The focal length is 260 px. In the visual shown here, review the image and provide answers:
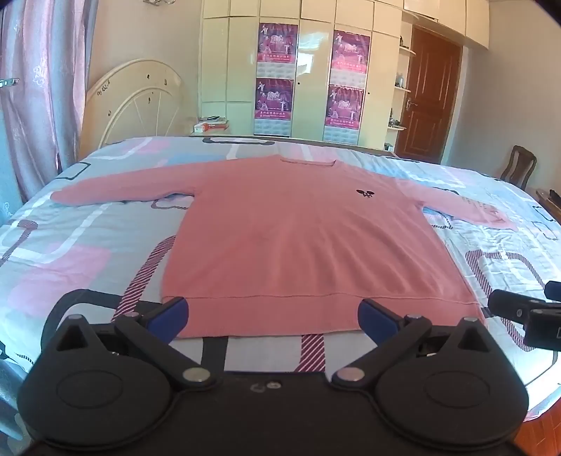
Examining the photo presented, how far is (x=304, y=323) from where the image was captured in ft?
0.983

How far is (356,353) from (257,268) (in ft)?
0.585

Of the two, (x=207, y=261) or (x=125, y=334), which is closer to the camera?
(x=125, y=334)

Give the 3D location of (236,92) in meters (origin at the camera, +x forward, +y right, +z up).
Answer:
(2.394, -0.388, 1.494)

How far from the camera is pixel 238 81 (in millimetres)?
2325

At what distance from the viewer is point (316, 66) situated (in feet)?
7.302

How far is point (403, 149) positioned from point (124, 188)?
349.8 centimetres

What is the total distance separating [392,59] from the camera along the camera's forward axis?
2.107 m

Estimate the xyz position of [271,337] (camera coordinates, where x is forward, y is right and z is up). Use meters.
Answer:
(0.284, -0.003, -0.113)

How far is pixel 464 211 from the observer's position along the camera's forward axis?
0.585m

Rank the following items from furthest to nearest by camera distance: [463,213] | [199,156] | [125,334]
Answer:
[199,156] → [463,213] → [125,334]

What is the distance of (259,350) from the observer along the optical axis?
27.0 centimetres

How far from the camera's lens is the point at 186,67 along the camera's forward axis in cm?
190.2

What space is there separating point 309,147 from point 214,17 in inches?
88.48

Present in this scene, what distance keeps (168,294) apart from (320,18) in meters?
2.800

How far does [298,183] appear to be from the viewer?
612 millimetres

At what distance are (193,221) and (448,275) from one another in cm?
46.3

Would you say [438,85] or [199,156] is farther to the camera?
[438,85]

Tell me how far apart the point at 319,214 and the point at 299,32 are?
8.156 feet

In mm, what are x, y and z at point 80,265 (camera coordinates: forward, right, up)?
(344, -317, -44)

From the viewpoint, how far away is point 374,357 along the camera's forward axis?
0.215 ft

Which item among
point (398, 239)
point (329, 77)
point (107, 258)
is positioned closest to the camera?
point (107, 258)

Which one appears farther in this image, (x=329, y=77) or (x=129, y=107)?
(x=329, y=77)
